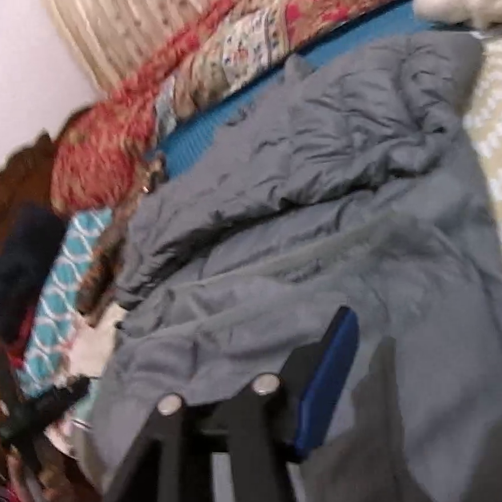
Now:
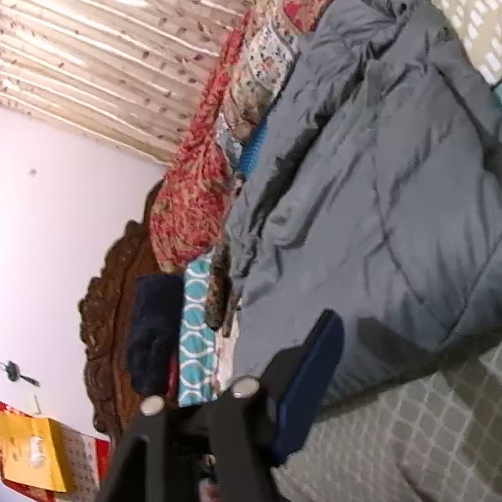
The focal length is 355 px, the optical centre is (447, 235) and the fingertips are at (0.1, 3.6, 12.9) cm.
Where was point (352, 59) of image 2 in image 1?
[348, 147]
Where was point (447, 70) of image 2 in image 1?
[488, 276]
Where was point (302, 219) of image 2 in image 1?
[243, 335]
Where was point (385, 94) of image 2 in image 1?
[400, 256]
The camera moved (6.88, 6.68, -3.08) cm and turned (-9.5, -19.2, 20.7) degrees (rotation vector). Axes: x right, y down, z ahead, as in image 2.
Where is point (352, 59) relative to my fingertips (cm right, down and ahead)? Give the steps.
Same point in image 1: (348, 147)
Lens distortion: too large to triangulate
Depth by eye ≈ 26.5 cm
Right of the camera ≈ -8.0 cm
Down from the camera ≈ -14.9 cm
Offset = (right, down, depth) - fingertips = (-8.0, -14.9, 26.5) - (0.1, 3.6, 12.9) = (-8.1, -18.5, 13.6) cm
Between the fingers? no
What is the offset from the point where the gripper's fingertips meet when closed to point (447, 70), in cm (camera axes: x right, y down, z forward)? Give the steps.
Same point in image 1: (488, 276)
Lens distortion: significant, but it mostly cancels in the depth
Corrected for the turn = (488, 276) rotated by (9.5, 19.2, -20.7) degrees = (618, 177)
Shift in x = 618 - 447 = 171 px
Pixels from centre = 618 - 447 = 171 px
Depth = (focal length * move right - pixels from centre * move ahead) / shift = (355 * 6.88 - 171 * (-3.08)) / 171 = (2442.4 - (-526.68)) / 171 = 2969.08 / 171 = 17.4 cm
Right of the camera ≈ 0.0 cm
Down from the camera ≈ -8.8 cm
Offset = (right, down, depth) - fingertips = (0.0, -8.8, 17.4) - (0.1, 3.6, 12.9) = (-0.1, -12.4, 4.5) cm
Between the fingers? no
